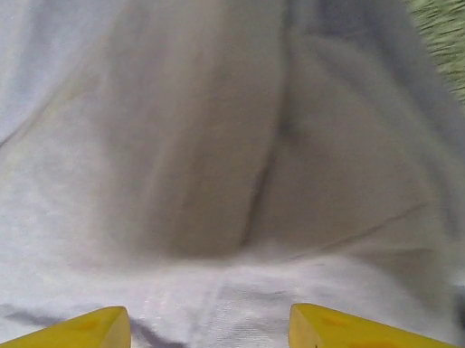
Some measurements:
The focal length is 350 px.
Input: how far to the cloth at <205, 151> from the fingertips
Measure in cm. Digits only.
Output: 6.6
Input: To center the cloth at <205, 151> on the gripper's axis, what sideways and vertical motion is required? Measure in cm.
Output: 0.1 to the left, 2.6 up
